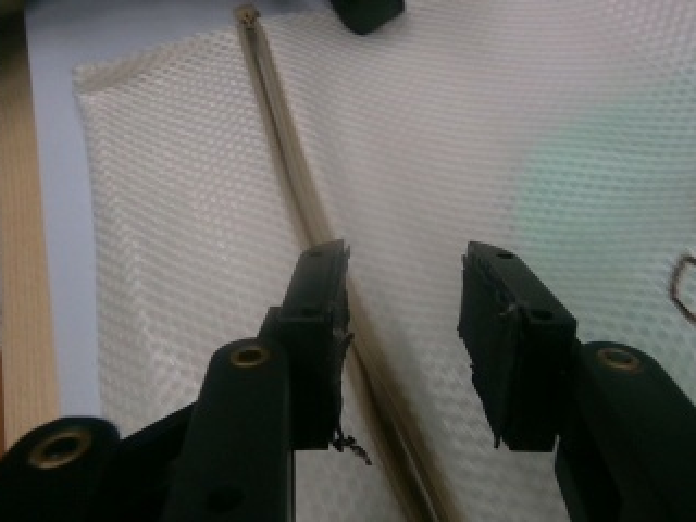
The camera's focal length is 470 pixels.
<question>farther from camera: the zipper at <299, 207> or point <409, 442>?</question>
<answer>the zipper at <299, 207></answer>
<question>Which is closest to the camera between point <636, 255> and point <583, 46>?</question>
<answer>point <636, 255></answer>
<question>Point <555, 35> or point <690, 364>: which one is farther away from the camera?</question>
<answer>point <555, 35></answer>
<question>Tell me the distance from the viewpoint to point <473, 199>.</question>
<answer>approximately 16.7 cm</answer>
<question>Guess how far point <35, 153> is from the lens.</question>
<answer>approximately 20.4 cm</answer>
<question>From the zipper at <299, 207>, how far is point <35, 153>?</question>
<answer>approximately 12.6 cm</answer>
